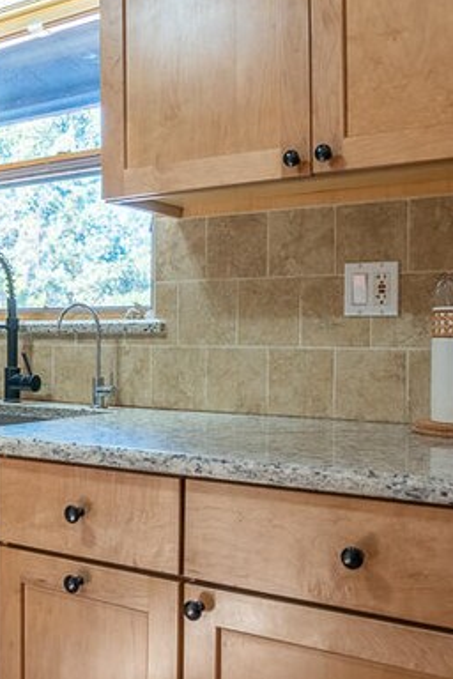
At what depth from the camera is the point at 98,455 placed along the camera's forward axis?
134cm

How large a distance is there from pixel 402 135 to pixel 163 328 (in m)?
0.83

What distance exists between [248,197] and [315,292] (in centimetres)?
27

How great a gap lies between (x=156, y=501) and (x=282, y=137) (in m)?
0.73

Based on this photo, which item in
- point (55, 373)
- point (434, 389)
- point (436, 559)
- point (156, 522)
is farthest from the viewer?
point (55, 373)

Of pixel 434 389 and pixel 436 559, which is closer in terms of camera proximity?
pixel 436 559

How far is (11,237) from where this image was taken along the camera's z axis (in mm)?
2501

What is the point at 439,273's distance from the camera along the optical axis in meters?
1.76

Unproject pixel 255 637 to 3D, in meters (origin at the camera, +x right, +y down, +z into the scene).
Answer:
(0.04, 0.45, 1.24)

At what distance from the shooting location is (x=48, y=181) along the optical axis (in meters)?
2.43

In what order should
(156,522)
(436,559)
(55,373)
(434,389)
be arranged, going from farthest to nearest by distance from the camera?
(55,373) → (434,389) → (156,522) → (436,559)

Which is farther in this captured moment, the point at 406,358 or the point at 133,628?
the point at 406,358

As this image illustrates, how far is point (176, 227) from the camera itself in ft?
6.79

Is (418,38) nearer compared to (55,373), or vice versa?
(418,38)

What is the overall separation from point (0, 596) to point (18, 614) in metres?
0.05

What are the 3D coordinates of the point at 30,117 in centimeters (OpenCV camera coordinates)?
(-61, -69, 248)

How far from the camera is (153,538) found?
132 centimetres

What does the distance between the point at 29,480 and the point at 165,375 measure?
685 millimetres

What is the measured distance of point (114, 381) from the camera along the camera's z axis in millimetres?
2161

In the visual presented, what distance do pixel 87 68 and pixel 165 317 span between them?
83 cm

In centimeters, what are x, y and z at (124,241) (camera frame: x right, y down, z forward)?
(-29, -28, 228)

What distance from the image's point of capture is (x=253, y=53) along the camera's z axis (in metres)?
1.60

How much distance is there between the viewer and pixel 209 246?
6.66ft
